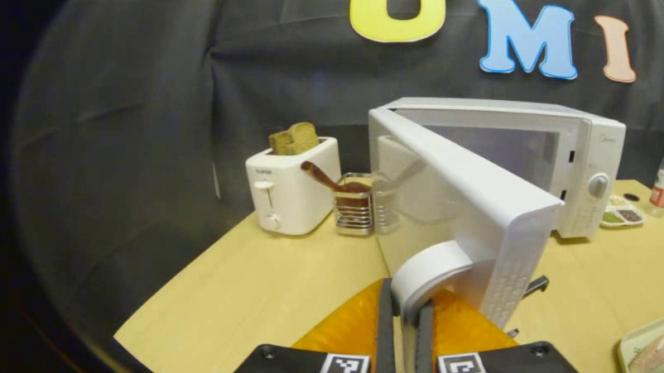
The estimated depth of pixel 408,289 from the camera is 11.5 centimeters.
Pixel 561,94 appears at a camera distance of 58.1 centimeters.
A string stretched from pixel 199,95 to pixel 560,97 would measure 123.4 centimeters.
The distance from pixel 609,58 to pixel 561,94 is 30.9 centimeters.
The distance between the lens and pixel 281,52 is 76.7 centimeters.
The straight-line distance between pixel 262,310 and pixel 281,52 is 81.5 centimeters.
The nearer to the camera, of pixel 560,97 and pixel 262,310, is pixel 262,310.
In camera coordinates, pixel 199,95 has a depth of 78.4 centimeters.
